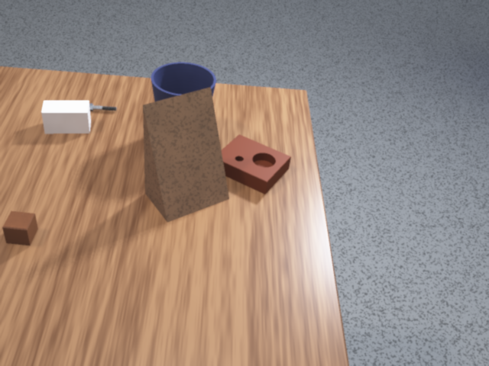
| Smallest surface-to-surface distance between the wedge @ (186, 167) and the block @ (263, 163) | 10 mm |
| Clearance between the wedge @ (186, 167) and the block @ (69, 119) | 141 mm |
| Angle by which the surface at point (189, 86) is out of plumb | 8 deg |
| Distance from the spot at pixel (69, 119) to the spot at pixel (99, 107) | 63 mm |
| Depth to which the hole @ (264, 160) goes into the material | 12 mm |
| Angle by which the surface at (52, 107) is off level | 0 deg |
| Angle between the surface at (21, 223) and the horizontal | 0 deg |
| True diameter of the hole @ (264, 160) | 29 mm |
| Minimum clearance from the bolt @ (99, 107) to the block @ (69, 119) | 21 mm |
